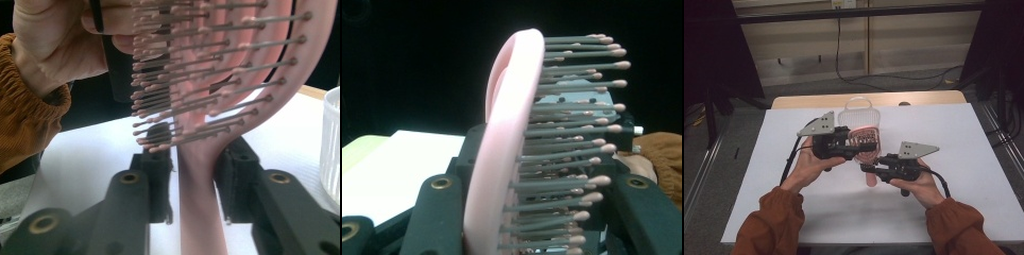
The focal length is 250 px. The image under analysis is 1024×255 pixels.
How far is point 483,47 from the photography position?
1176 mm

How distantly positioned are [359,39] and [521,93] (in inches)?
60.24

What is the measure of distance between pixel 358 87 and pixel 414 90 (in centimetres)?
35.0

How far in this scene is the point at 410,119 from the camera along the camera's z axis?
55.59 inches

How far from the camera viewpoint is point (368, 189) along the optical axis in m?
0.39

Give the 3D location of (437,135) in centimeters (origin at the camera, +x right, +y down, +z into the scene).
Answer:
(-17.5, 2.0, 56.7)

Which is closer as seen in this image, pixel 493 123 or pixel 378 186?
pixel 493 123

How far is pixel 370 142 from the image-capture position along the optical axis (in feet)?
1.86

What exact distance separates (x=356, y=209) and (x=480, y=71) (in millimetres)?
964

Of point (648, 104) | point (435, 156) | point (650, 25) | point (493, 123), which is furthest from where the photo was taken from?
point (648, 104)

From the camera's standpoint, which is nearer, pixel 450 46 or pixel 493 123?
pixel 493 123

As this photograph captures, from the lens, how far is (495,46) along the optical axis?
116.7cm

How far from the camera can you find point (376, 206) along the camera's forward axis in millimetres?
356

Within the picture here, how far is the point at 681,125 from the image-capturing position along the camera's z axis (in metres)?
1.17

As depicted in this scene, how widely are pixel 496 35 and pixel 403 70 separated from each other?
0.54 m

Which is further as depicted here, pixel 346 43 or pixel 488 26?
pixel 346 43

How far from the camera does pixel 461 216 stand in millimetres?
60

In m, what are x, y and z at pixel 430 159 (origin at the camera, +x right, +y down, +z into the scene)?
(-0.160, 0.063, 0.475)

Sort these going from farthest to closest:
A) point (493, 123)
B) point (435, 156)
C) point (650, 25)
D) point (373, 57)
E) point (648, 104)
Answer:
1. point (373, 57)
2. point (648, 104)
3. point (650, 25)
4. point (435, 156)
5. point (493, 123)

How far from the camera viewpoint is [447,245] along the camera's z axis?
0.05 meters

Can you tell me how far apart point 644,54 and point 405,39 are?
44.54 inches

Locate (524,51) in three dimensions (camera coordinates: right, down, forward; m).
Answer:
(0.004, -0.022, 0.072)

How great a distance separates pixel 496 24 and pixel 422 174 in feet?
2.94
